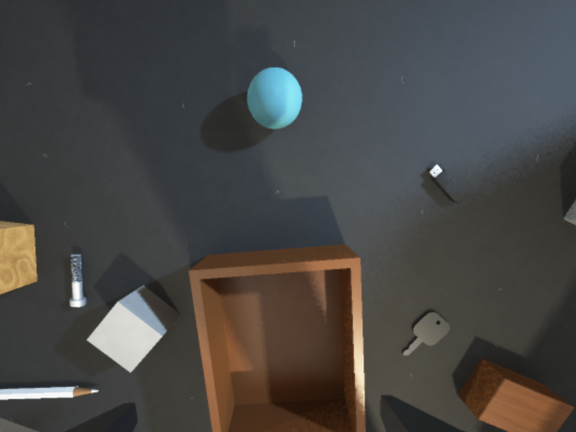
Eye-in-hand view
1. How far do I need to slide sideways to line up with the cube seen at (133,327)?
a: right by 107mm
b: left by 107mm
b: left by 107mm
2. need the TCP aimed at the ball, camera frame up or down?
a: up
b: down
a: up
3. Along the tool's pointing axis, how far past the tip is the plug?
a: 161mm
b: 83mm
a: 161mm
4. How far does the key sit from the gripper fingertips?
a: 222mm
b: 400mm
a: 222mm
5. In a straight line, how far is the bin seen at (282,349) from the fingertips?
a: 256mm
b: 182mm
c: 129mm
b: 182mm
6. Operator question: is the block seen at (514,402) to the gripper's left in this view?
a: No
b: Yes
a: No
